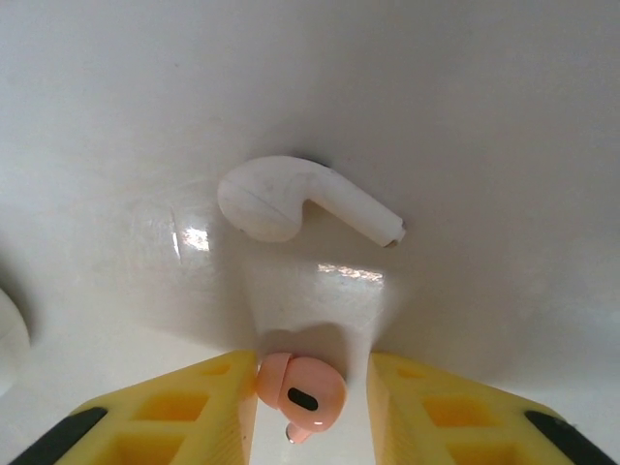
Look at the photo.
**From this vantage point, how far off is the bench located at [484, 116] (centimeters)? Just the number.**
6

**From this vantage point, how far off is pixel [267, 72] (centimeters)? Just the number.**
6

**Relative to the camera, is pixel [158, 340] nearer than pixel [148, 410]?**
no

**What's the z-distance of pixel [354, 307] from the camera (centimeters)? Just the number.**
8

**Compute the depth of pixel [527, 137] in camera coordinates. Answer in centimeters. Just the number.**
6

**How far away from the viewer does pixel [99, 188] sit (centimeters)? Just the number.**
8

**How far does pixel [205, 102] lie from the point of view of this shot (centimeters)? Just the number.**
7

